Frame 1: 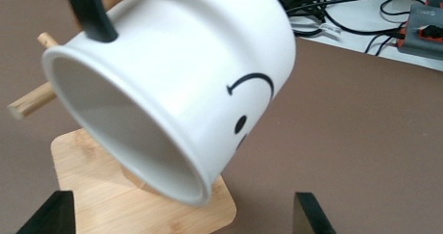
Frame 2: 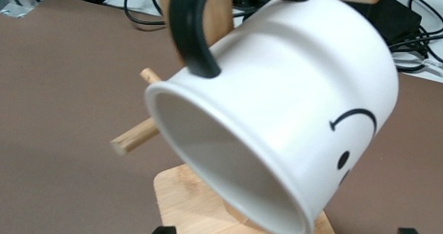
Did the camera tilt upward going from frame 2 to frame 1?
No.
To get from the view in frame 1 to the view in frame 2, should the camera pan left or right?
Left.
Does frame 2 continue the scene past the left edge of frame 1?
Yes.
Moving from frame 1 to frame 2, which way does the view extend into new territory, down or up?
Up.
